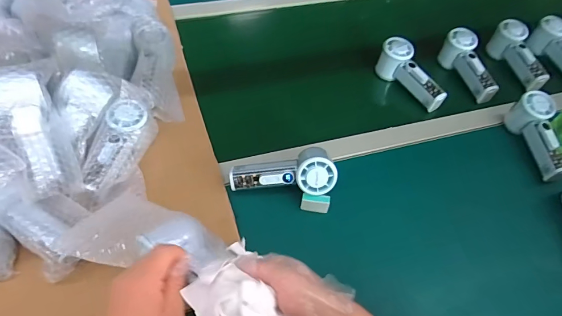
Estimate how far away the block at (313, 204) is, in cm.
53.9
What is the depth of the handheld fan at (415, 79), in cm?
68.4
